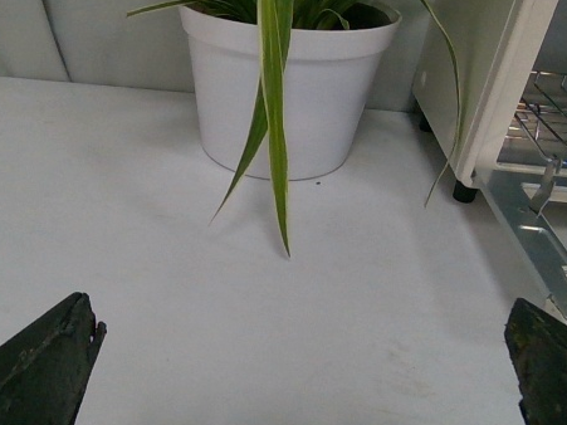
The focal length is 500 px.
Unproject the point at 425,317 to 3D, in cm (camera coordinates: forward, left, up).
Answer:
(31.1, -8.6, -6.4)

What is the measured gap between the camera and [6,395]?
6.7cm

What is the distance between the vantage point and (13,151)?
436mm

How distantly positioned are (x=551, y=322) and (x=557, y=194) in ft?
1.04

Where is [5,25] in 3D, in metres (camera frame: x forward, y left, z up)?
(0.536, 0.309, 0.208)

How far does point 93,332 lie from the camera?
9.9 cm

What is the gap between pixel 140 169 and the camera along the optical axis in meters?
0.43

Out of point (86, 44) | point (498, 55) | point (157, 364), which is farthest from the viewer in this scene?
point (86, 44)

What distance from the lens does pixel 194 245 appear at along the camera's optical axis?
0.35 m

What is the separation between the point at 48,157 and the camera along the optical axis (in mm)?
434

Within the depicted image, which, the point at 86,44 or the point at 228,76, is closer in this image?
the point at 228,76

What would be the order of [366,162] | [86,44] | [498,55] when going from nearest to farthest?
[498,55] < [366,162] < [86,44]

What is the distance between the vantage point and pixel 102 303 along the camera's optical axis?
0.957ft

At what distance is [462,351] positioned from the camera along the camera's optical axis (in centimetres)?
29.0

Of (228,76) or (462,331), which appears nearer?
(462,331)

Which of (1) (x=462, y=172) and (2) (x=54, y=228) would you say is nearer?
(2) (x=54, y=228)

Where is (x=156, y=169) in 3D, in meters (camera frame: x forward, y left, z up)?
(0.433, 0.112, 0.038)

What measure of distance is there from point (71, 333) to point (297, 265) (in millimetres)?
260

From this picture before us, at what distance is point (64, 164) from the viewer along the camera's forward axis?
42.6 cm

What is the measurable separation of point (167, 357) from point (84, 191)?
18.7 cm

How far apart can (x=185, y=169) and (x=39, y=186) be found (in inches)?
4.76

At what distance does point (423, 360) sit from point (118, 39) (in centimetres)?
46.2

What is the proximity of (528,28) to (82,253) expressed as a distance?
12.72 inches
